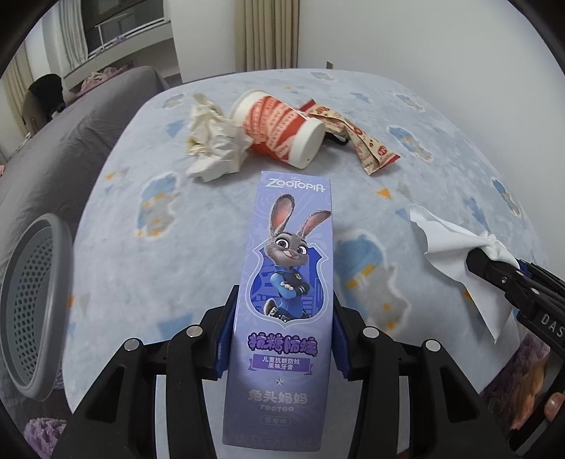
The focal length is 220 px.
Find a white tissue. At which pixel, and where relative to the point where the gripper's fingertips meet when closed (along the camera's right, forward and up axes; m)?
(455, 254), offset (0.129, -0.007, 0.021)

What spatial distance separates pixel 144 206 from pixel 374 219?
228 mm

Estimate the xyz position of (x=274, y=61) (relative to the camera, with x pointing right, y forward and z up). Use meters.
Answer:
(-0.074, 1.416, 1.500)

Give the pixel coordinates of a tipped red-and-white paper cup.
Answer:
(282, 130)

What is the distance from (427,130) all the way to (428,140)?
4.4 cm

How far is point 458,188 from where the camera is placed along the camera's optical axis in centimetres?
21.5

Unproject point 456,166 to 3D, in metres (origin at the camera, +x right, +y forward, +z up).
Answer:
(0.267, 0.242, 0.109)

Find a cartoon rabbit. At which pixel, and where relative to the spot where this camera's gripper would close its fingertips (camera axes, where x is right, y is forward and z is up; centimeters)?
(288, 282), offset (0.3, -3.2, 1.4)

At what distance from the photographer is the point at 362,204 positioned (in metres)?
0.193

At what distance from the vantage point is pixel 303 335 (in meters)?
0.087

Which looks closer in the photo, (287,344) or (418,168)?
(287,344)

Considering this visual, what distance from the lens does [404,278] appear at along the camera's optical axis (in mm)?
154

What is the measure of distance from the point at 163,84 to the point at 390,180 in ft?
4.028

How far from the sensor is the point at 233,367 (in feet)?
0.257

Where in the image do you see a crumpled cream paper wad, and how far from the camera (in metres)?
(215, 144), 0.177 metres

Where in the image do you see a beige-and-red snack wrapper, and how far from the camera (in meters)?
[367, 141], 0.202 meters

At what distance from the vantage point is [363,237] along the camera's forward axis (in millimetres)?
174

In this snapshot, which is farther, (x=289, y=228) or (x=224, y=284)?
(x=224, y=284)

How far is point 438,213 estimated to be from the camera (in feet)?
0.624

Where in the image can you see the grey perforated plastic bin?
(31, 311)

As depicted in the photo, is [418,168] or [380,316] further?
[418,168]

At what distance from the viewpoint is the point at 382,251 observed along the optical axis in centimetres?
16.7

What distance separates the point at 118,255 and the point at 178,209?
2.98 inches
